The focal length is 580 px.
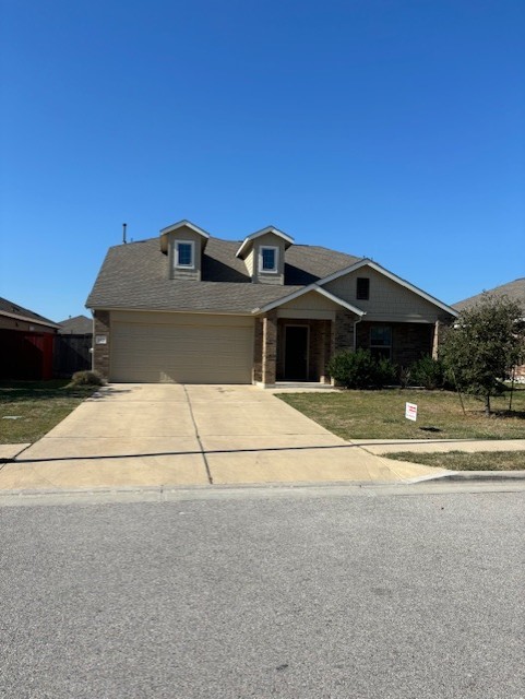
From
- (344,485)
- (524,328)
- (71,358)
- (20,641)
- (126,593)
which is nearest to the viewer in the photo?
(20,641)

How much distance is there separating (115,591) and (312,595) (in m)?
1.42

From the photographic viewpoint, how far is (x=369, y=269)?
910 inches

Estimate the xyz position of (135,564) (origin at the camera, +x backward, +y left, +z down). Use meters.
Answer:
(-4.70, 1.03, 1.74)

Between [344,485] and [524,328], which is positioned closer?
[344,485]

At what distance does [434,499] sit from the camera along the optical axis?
686 centimetres

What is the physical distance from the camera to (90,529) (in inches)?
220

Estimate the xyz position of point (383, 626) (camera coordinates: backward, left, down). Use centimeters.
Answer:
(-368, -77, 177)

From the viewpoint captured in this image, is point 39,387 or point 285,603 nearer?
point 285,603

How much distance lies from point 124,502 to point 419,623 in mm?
3832

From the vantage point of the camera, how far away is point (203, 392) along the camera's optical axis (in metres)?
19.2

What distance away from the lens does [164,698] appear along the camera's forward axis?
9.45 ft

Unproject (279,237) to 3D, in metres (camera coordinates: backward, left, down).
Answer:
(-24.19, -0.73, -4.69)

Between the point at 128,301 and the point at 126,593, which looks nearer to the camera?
the point at 126,593

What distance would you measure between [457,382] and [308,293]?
26.5 ft

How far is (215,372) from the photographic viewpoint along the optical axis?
882 inches

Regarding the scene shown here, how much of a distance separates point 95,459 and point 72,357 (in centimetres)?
1775

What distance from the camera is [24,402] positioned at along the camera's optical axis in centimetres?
1484

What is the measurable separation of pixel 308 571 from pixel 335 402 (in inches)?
491

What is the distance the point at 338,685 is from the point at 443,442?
7.81m

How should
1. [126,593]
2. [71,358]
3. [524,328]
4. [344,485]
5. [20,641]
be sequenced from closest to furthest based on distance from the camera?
[20,641] → [126,593] → [344,485] → [524,328] → [71,358]

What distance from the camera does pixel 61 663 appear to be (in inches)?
125

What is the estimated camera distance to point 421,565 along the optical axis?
4.75 m
